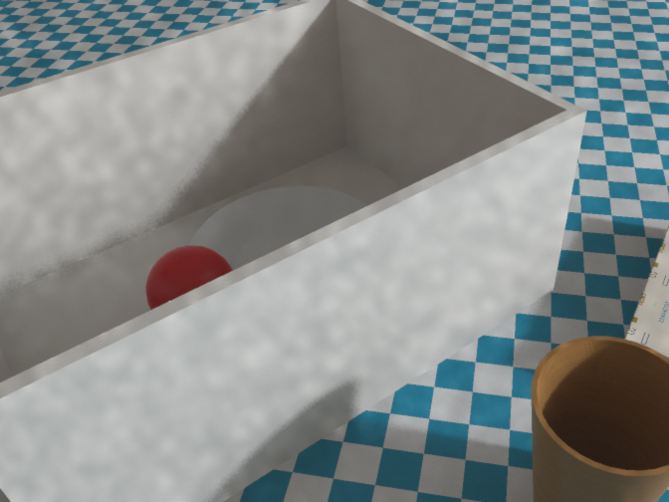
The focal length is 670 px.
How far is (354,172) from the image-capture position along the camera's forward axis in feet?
2.301

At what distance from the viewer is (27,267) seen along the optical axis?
60.4 cm

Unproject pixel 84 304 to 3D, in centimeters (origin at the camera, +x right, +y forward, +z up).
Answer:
(-21.2, 58.6, -4.5)

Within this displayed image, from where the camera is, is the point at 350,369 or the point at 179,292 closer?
the point at 350,369

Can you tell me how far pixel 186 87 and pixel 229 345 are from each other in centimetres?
31.0

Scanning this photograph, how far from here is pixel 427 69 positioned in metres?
0.559

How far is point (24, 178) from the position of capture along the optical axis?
561 millimetres

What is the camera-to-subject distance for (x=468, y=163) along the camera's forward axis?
40.8cm

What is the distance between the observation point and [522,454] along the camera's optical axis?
17.50 inches

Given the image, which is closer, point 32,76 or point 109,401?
point 109,401

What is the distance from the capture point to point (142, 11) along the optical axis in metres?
1.084

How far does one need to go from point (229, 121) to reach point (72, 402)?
14.54 inches

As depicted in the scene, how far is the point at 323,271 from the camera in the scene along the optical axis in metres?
0.378

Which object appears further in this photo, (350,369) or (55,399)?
(350,369)

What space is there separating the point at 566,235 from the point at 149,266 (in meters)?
0.379

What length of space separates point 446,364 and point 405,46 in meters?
0.269

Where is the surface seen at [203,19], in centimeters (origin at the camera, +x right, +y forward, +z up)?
(-19.9, 104.3, 35.3)
